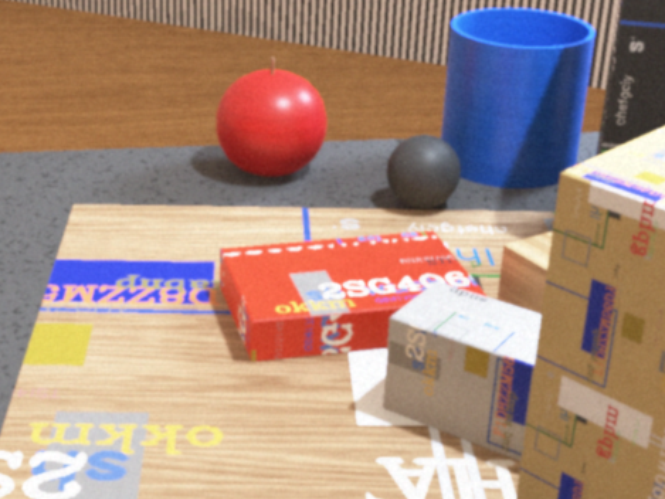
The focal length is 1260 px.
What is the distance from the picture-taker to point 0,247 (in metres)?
0.676

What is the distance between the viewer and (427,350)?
0.526m

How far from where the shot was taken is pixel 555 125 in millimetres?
765

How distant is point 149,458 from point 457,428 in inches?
5.10

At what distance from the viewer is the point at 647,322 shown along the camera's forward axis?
0.382 meters

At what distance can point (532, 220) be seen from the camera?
2.414 feet

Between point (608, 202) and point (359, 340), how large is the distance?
23.0 centimetres

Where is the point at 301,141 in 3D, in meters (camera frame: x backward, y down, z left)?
(-0.749, -0.065, 0.019)

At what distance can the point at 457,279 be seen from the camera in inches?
24.23

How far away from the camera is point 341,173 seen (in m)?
0.788

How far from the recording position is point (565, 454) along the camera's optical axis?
420 millimetres

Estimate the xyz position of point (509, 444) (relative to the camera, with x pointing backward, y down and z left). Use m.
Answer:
(-0.520, 0.080, -0.072)

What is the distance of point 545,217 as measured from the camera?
74.0 centimetres

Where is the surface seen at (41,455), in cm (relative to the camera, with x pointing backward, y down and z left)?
(-50.7, 8.5, 11.9)
